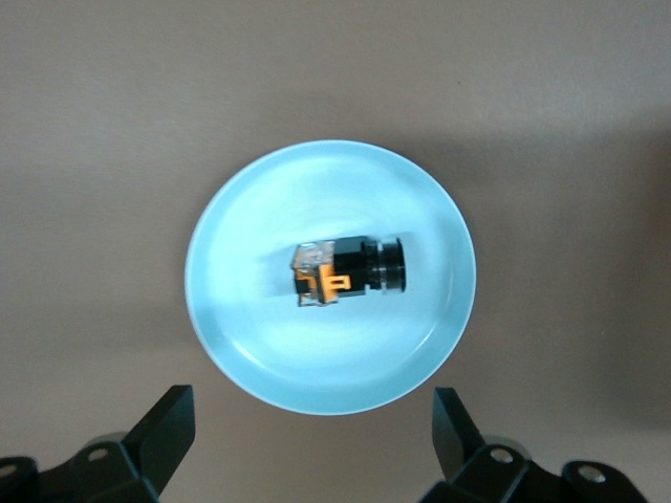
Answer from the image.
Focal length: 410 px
Work out how far point (x=87, y=155) is from the camera's viewpoint.
Answer:
The camera is 25.1 centimetres from point (x=87, y=155).
What's the distance to the orange switch at (x=346, y=270) from the camera position? (Use 'can't see it' if it's out of view.)
Answer:
I'd say 23.9 centimetres.
what is distance of point (x=49, y=418) to the camera
Answer:
29.6 centimetres, roughly.
10 centimetres — is the light blue plate at (x=316, y=357) closer than that to the camera? (Use 'can't see it' if it's out of view.)
Answer:
No.
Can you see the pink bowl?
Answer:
No.
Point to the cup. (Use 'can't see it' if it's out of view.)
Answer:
can't see it
